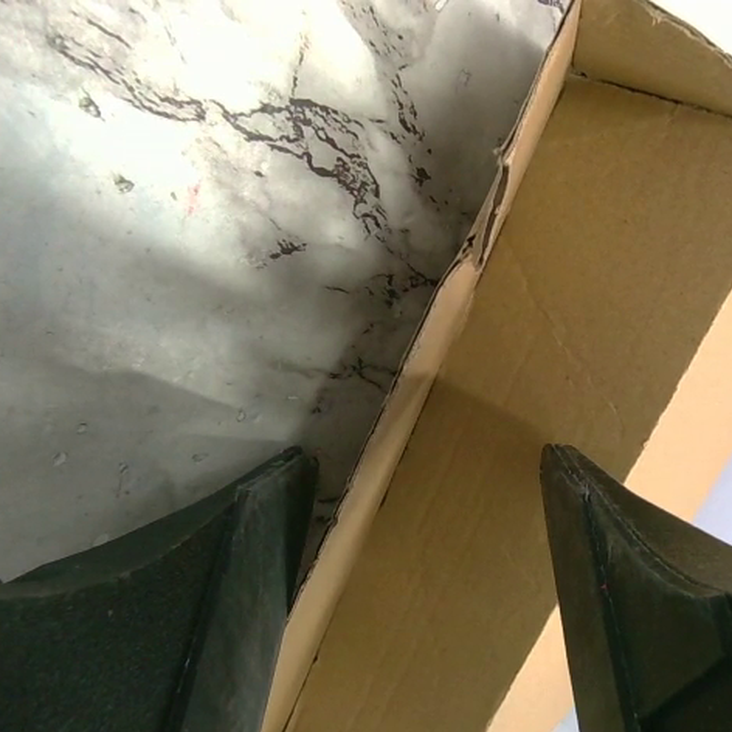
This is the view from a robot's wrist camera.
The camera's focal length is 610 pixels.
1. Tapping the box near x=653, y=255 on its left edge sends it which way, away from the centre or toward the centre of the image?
away from the centre
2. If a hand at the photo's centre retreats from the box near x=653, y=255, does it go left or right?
left
